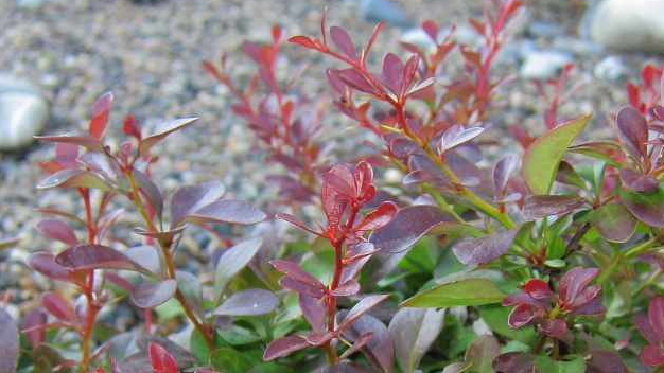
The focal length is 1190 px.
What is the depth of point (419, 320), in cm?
45.8
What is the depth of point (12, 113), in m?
0.869
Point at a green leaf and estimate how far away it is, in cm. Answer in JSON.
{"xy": [458, 294], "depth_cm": 42.8}
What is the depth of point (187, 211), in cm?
45.0
